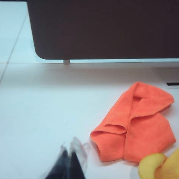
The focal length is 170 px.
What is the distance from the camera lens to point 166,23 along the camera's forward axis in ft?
1.781

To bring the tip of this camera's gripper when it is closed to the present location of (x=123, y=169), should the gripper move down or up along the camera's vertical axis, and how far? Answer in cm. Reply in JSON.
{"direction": "down", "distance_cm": 12.1}

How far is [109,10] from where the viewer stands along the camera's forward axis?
0.491 meters

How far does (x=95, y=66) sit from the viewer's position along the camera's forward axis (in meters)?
0.606

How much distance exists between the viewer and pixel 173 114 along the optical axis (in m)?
0.460

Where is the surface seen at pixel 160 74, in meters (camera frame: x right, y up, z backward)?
(0.244, 0.052, -0.594)

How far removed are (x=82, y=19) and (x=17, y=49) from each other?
310 mm

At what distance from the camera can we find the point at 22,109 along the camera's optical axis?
43.6cm

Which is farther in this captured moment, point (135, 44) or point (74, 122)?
point (135, 44)

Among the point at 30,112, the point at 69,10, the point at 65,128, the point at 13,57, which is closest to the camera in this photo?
the point at 65,128

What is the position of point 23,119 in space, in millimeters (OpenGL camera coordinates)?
(-161, -74, -413)

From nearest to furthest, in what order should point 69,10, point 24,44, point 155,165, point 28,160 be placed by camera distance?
point 155,165, point 28,160, point 69,10, point 24,44

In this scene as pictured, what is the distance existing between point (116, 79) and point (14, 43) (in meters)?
0.451

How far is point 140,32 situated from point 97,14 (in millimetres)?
156

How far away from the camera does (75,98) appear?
0.479 m

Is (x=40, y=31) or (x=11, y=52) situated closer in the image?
(x=40, y=31)

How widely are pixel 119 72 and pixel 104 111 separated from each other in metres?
0.194

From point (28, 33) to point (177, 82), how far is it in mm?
643

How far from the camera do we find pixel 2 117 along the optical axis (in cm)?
41.3

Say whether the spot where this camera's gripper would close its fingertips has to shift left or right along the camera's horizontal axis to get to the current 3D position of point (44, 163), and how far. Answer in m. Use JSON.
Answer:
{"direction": "left", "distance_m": 0.077}

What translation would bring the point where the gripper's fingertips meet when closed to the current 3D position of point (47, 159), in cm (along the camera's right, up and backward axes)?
(-7.4, -10.4, -24.7)

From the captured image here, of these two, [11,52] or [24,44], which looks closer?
[11,52]

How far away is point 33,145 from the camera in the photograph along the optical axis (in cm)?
36.3

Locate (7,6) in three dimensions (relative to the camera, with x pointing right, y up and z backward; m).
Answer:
(-0.493, 0.501, -1.019)

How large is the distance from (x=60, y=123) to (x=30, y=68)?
26.1 centimetres

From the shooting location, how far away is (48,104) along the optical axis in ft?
1.497

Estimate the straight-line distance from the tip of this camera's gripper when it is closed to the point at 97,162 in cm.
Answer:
27.5
